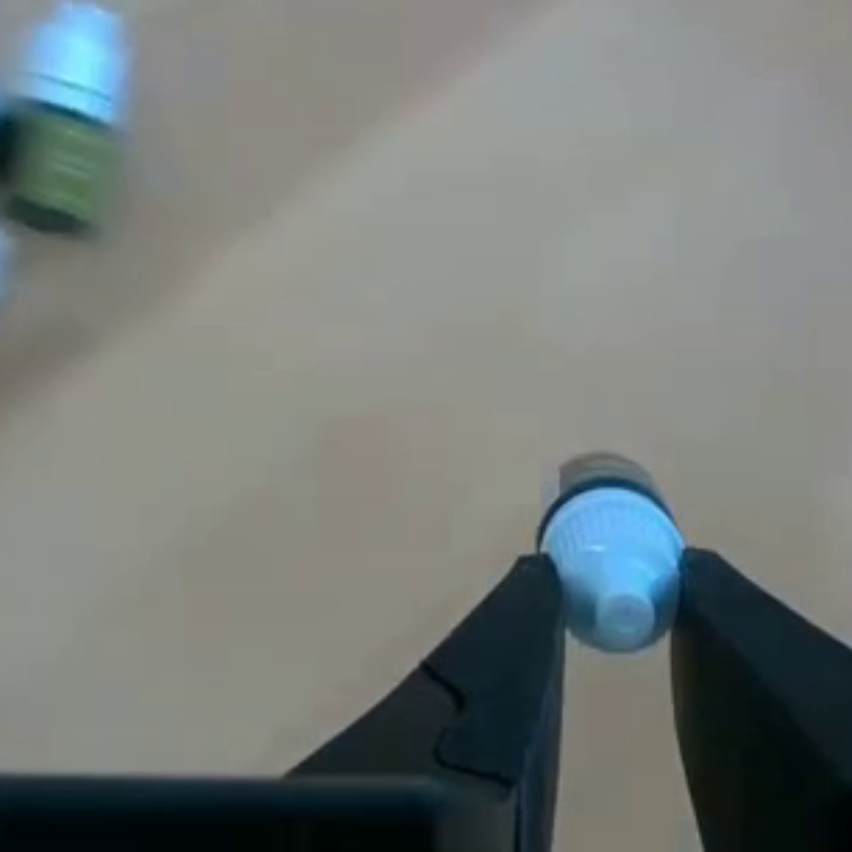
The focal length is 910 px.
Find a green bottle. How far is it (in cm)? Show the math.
Position in the image: (79, 59)
Edges: (58, 229), (79, 5)
Size in pixels = sqrt((79 - 58)**2 + (229 - 5)**2) = 225 px
True size ~ 4.9 cm
Depth = focal length * true size / size in pixels = 910 * 4.9 / 225 = 19.8 cm
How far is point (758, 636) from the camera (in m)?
0.08
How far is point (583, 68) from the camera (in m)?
0.22
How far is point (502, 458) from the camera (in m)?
0.22
